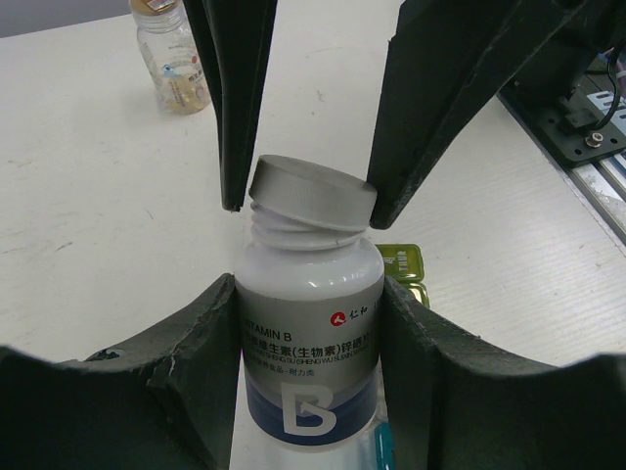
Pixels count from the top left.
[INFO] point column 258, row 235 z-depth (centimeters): 11.5
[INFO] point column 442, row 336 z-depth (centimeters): 8.7
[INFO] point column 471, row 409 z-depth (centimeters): 5.8
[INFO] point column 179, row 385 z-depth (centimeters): 7.6
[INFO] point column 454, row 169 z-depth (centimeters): 33.6
